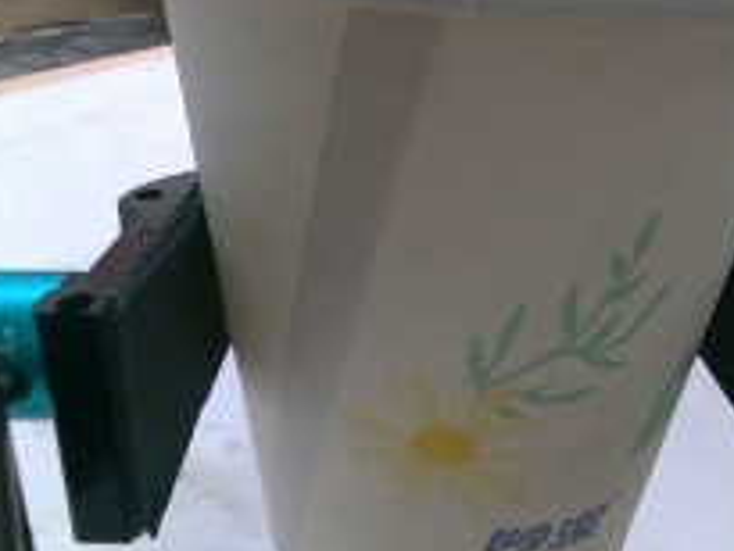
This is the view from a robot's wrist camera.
Can you tell how far the cup seen at 474,255 is from the camera? Measure in centimeters. If it isn't there, say "absent".
Answer:
~6.4cm
Estimate the distance from the camera to pixel 341,116. Measure in centimeters.
Answer:
~6.0cm
